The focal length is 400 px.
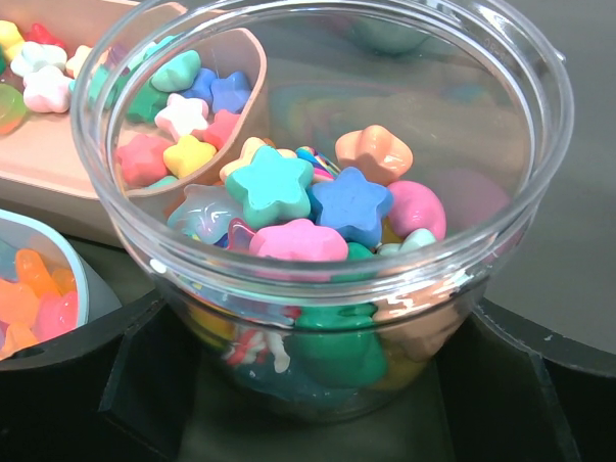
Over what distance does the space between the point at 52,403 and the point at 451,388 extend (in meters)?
0.100

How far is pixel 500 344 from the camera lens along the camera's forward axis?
3.34 inches

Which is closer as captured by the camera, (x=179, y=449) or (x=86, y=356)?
(x=86, y=356)

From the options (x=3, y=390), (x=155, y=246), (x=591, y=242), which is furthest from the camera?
(x=591, y=242)

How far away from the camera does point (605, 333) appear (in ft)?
0.409

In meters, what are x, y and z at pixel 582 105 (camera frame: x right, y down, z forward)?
(0.120, -0.055, 0.170)

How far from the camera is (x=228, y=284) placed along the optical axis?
7.2 cm

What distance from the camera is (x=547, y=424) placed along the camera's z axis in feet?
0.222

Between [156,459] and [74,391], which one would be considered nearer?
[74,391]

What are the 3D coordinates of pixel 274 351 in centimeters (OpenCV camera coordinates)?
(-0.7, 2.6, 8.5)

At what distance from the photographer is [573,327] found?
0.126m

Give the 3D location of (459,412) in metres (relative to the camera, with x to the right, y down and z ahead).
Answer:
(0.042, 0.051, 0.110)

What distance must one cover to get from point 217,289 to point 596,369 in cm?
6.4

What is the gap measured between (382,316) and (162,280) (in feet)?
0.146

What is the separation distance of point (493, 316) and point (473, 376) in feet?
0.054

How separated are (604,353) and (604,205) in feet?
0.315

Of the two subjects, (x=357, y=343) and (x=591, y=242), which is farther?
(x=591, y=242)

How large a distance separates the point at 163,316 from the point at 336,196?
0.058 metres

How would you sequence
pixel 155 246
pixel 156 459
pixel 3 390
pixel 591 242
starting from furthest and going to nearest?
pixel 591 242, pixel 156 459, pixel 155 246, pixel 3 390

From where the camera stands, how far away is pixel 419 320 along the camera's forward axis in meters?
0.085

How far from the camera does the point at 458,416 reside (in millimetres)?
111

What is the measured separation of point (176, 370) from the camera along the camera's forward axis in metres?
0.113

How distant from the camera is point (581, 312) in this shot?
12.8 centimetres
